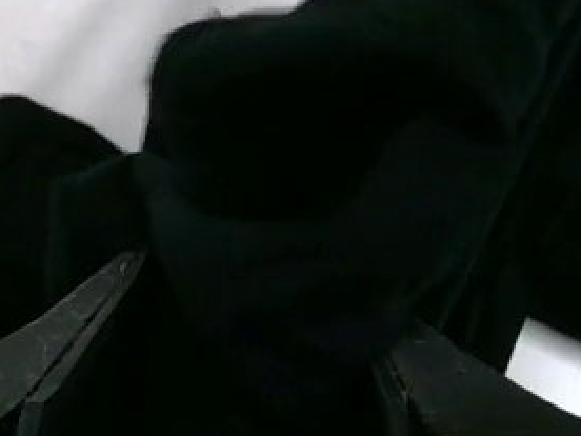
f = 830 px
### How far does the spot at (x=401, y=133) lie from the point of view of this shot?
Approx. 12.5 centimetres.

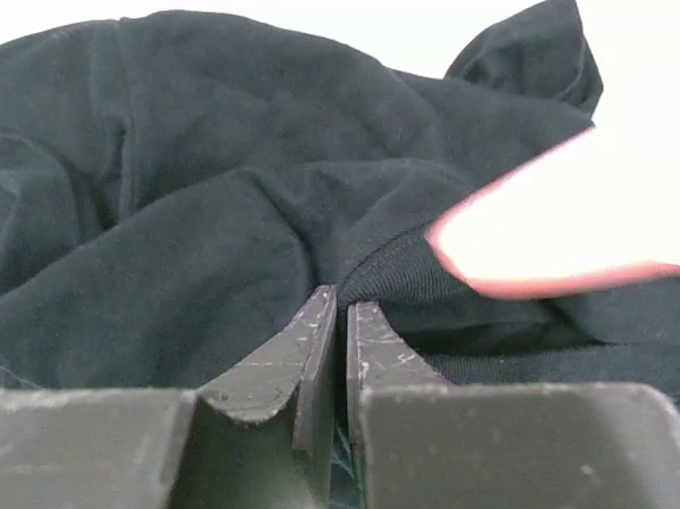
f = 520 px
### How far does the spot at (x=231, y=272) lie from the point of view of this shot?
Approx. 17.3 centimetres.

